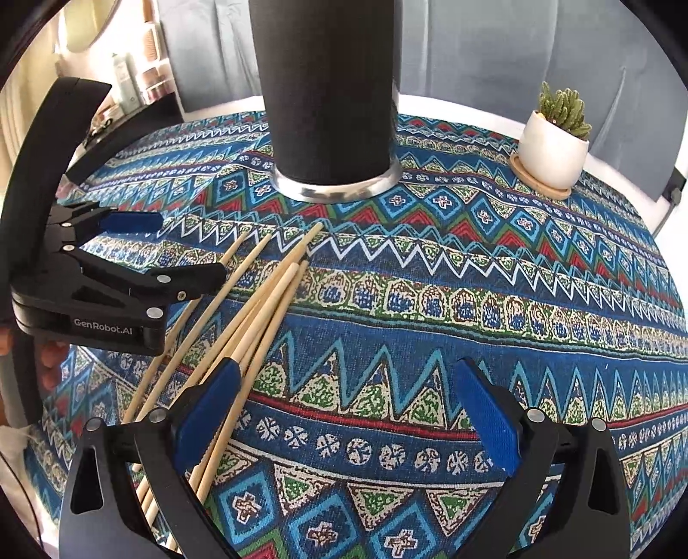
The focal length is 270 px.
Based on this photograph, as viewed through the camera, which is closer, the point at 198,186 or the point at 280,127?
the point at 280,127

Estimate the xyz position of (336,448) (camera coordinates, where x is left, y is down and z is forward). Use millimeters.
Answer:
(3, 71, 100)

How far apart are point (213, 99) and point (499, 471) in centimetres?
73.9

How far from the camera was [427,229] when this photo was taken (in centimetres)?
17.0

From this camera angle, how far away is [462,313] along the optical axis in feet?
0.442

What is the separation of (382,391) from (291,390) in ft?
0.139

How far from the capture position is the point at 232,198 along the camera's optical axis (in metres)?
0.207

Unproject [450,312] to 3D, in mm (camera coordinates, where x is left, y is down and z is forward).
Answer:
(-58, 14, 135)

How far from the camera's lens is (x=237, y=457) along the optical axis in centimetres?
9.6

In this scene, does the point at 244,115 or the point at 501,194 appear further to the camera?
the point at 244,115

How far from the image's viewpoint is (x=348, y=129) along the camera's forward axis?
155 mm

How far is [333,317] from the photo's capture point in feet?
0.452

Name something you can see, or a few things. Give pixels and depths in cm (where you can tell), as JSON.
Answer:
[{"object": "white pot", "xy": [555, 142]}, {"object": "holder", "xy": [330, 86], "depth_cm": 12.8}]

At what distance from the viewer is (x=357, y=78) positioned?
0.125 m

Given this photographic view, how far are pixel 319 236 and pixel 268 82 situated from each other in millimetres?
117

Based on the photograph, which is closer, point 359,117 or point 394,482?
point 394,482

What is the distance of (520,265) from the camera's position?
15.0cm

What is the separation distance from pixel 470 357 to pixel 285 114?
18.8cm
